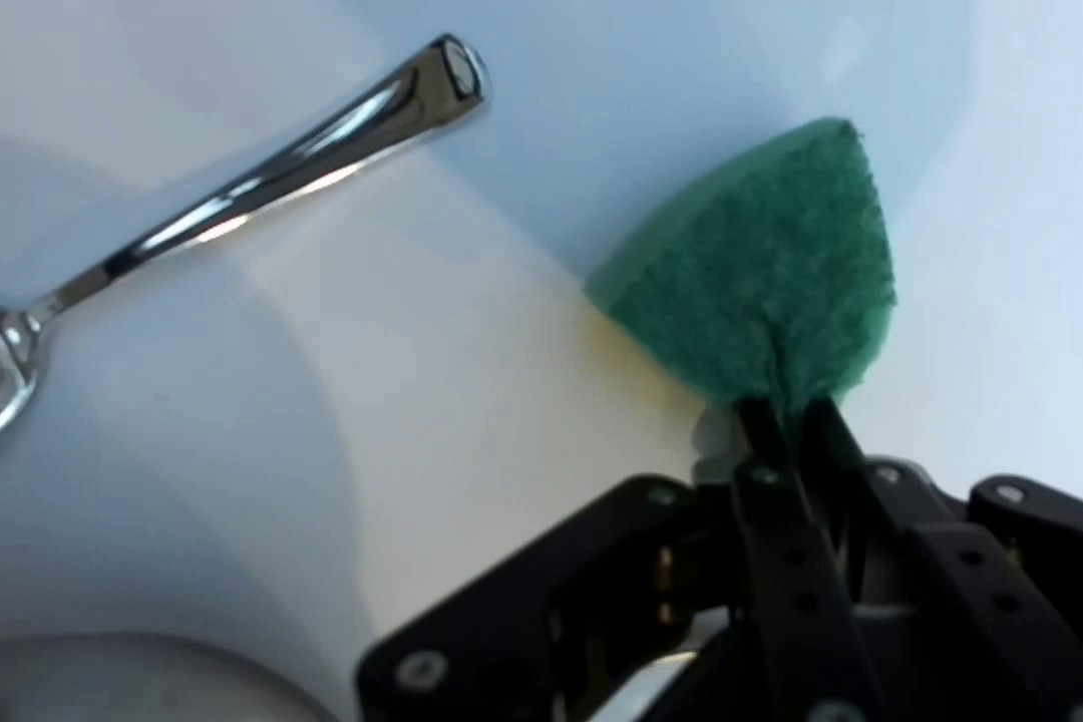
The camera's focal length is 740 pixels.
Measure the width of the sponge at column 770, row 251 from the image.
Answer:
around 6.4cm
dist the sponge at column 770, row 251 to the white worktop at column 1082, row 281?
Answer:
around 8.8cm
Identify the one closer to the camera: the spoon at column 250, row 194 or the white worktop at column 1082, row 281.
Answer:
the spoon
